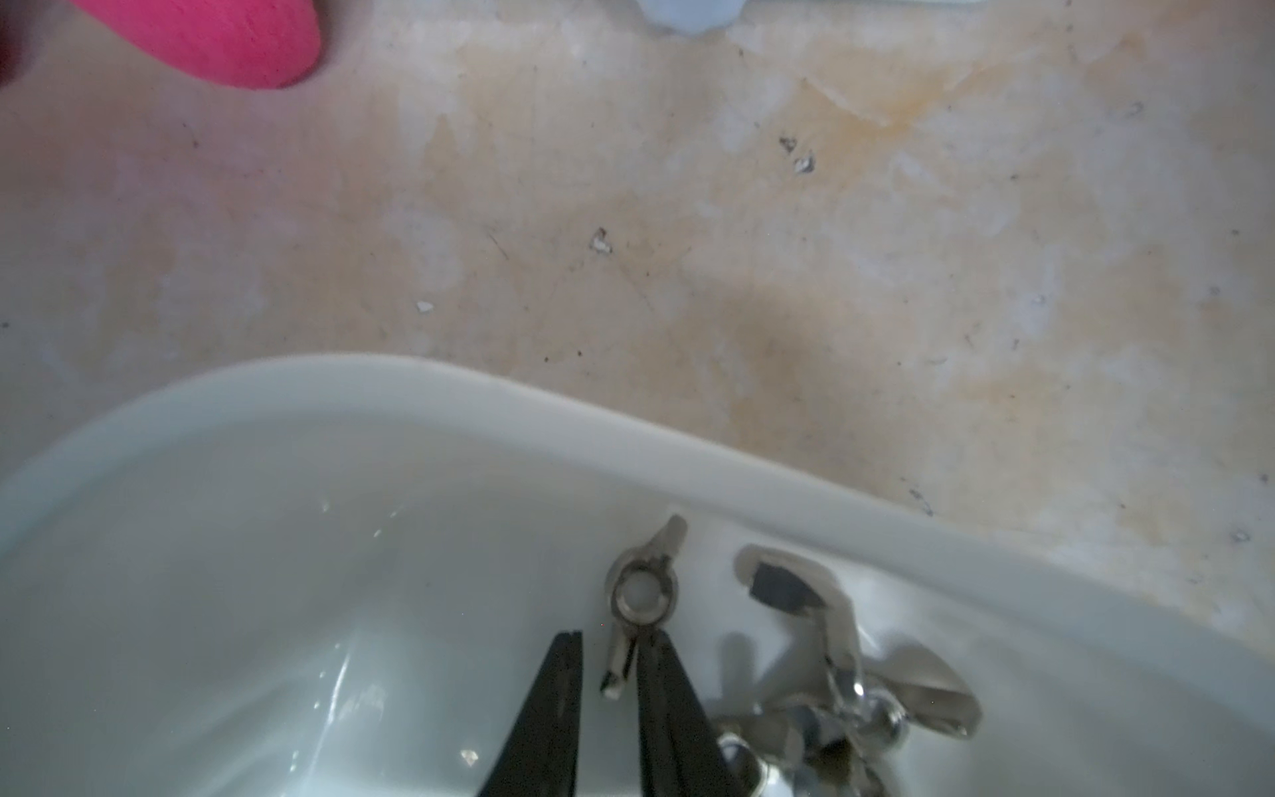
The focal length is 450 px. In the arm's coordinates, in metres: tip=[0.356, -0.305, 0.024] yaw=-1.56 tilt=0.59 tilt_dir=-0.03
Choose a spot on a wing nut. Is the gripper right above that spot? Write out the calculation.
Wing nut: pixel (638, 596)
Spot straight below the gripper: (621, 651)
Offset right in the picture ≈ 0.004 m
Offset up in the picture ≈ 0.009 m
Picture right, in the arm's axes = (cos(yaw), sin(yaw)) = (cos(-1.56), sin(-1.56)) = (0.011, -1.000)
Picture up, in the arm's axes = (-sin(yaw), cos(yaw)) = (1.000, 0.011)
Move = offset right × picture right + offset up × picture up = 0.004 × (0.011, -1.000) + 0.009 × (1.000, 0.011) = (0.009, -0.004) m
New position = tip + move = (0.356, -0.305) + (0.009, -0.004) = (0.365, -0.309) m
Distance to move = √(0.009² + (-0.004)²) = 0.010 m
Lined up (within 0.02 m)? 0.010 < 0.02, so yes
